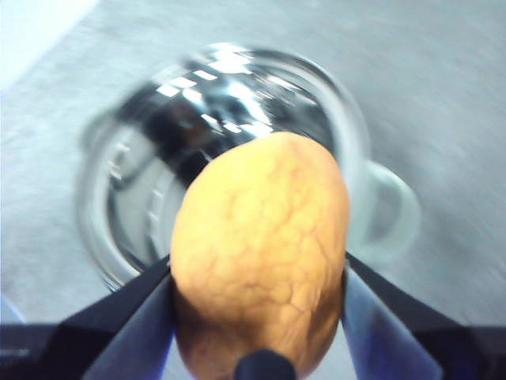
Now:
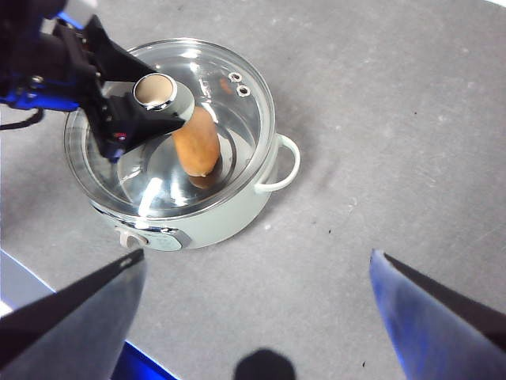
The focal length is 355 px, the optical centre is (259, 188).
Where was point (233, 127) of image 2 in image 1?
hidden
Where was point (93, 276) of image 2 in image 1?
on the gripper
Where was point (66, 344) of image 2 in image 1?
on the gripper
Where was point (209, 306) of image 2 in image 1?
out of view
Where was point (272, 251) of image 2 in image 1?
hidden
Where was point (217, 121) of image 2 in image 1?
hidden
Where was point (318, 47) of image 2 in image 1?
[417, 47]
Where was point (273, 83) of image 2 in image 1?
[358, 98]
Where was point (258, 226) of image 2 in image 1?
hidden
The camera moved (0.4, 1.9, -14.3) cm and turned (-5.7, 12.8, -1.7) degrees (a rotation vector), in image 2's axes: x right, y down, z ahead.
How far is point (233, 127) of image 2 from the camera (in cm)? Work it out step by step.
Same point in image 1: hidden, so can't triangulate
Depth by eye ≈ 48.7 cm
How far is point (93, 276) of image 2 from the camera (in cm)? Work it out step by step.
Same point in image 1: it moves with the camera, so can't triangulate
Depth by eye ≈ 10.2 cm
